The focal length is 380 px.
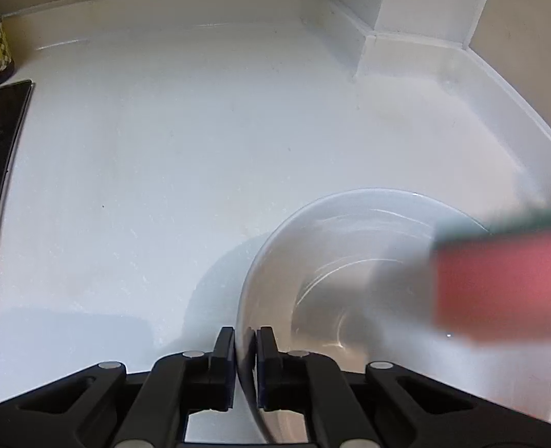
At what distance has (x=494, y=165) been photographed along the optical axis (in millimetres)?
356

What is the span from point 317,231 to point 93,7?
40.7 centimetres

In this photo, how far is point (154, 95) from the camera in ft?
1.12

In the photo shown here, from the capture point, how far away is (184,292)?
22.6 centimetres

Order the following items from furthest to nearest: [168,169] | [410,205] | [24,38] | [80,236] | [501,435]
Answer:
[24,38] > [168,169] > [80,236] > [410,205] > [501,435]

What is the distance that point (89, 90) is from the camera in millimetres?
340

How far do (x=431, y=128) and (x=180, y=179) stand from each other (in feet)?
0.85

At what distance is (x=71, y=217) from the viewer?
0.25 meters

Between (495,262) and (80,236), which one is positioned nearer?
(495,262)

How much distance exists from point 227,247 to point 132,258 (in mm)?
62

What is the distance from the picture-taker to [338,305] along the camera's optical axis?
193 millimetres

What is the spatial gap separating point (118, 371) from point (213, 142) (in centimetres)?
25.0

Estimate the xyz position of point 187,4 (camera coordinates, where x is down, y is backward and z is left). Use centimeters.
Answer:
(-27.5, -41.8, 10.4)

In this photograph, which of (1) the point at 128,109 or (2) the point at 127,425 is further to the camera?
(1) the point at 128,109

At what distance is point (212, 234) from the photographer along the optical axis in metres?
0.26

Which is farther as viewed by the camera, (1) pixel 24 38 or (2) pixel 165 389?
(1) pixel 24 38

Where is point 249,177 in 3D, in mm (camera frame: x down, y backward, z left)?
(-35, -291, 20)

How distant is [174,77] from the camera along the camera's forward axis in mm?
364

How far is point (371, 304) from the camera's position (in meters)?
0.20

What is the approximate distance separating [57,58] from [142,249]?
0.30 meters

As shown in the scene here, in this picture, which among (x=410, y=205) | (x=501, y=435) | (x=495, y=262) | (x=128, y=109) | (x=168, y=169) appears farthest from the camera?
(x=128, y=109)

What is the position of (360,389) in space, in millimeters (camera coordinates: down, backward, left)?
(40, -88, -21)

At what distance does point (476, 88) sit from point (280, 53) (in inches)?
9.40
